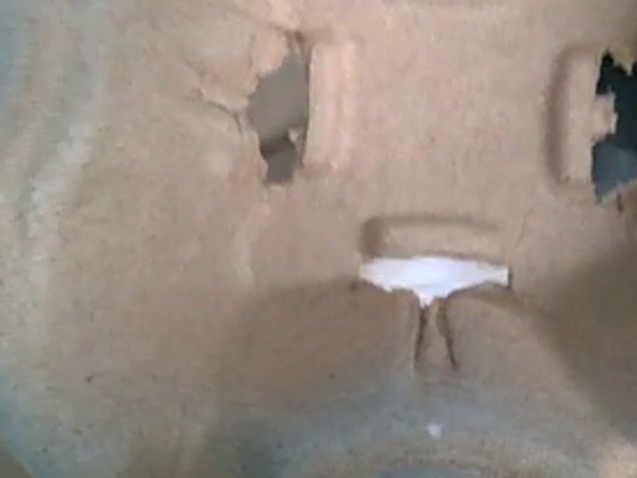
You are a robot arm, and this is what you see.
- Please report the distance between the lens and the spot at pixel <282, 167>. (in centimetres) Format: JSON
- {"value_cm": 13.1}
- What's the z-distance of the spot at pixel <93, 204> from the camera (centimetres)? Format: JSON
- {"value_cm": 9.7}
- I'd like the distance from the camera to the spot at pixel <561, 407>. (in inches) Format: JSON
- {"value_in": 4.0}
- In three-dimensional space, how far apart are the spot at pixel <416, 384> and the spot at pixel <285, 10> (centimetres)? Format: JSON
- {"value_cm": 5.6}
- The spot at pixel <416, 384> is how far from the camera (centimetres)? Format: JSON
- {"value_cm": 10.2}
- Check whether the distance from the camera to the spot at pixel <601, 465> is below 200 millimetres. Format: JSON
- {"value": true}
